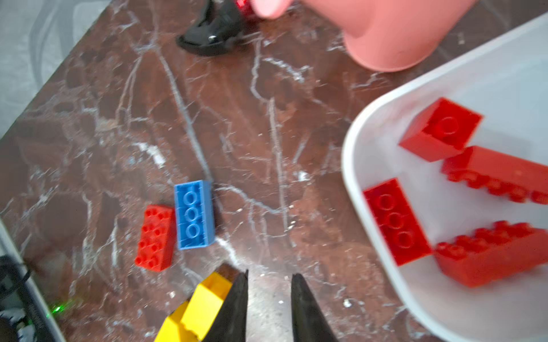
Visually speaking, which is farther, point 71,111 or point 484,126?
point 71,111

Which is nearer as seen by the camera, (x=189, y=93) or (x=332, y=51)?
(x=332, y=51)

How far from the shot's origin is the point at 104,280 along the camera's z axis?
0.785 ft

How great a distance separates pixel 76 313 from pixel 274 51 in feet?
1.280

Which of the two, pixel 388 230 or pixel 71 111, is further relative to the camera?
pixel 71 111

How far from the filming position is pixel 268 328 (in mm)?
198

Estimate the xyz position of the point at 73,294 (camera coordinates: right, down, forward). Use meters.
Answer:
(-0.248, 0.146, 0.246)

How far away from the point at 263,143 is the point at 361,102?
112mm

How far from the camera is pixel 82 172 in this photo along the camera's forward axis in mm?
262

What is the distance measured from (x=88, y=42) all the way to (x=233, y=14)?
0.243 meters

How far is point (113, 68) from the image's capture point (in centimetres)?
27.0

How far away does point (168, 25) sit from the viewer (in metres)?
0.260

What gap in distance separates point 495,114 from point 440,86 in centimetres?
8.3

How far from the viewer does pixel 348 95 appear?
0.206m

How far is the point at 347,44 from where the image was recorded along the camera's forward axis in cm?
20.6

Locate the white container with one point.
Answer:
(370, 124)

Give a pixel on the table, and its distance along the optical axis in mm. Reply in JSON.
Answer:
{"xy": [267, 118], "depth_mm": 221}

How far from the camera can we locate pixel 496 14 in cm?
18.8

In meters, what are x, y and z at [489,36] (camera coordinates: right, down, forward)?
(0.215, -0.123, 0.187)
